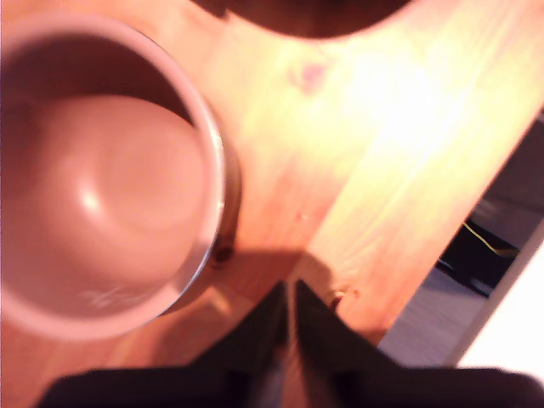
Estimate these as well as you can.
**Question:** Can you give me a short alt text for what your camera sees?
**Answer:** A blurry close-up of a round, open container on a brightly lit wooden surface, with a dark gripper at the bottom edge.

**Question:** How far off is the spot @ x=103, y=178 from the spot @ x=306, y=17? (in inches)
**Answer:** 7.1 inches

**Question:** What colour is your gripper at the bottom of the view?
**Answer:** My gripper looks black or very dark.

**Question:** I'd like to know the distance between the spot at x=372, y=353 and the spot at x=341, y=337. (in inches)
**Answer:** 0.3 inches

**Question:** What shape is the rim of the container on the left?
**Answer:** The rim is rounded, looking like a circle or oval.

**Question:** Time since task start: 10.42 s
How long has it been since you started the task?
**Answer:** It has been 10.42 seconds since I started the task.

